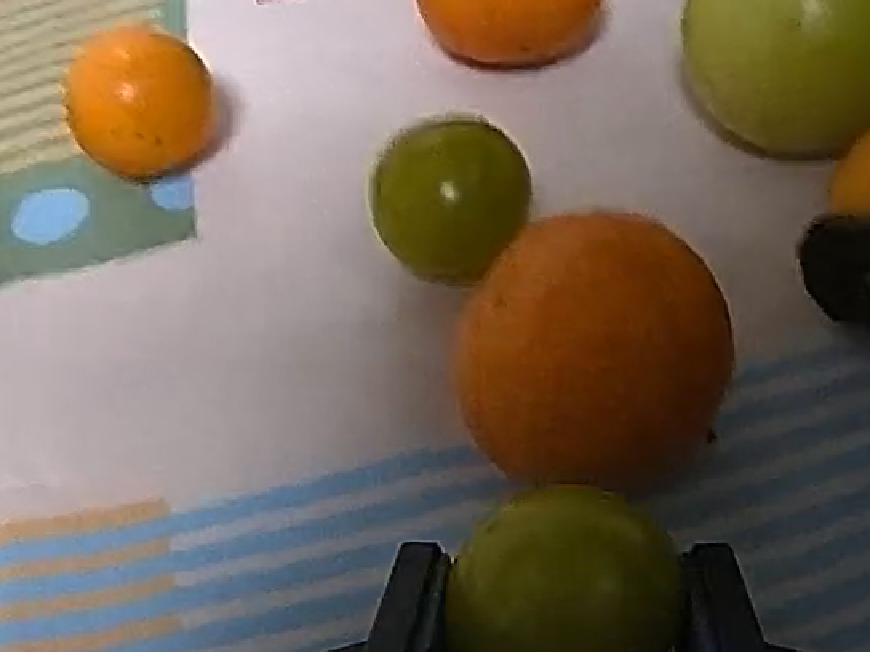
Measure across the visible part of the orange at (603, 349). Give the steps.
Real size: about 3.8 cm
Edges: (455, 342), (733, 356)
Size in the image = sqrt((733 - 455)^2 + (356 - 342)^2) = 278 px
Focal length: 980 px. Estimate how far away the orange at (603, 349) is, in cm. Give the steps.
Distance from the camera = focal length * real size / size in the image = 980 * 3.8 / 278 = 13.4 cm
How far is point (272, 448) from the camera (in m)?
0.15
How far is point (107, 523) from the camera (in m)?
0.14
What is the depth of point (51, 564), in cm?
13.5
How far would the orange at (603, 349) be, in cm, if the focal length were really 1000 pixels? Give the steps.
Distance from the camera = focal length * real size / size in the image = 1000 * 3.8 / 278 = 13.7 cm
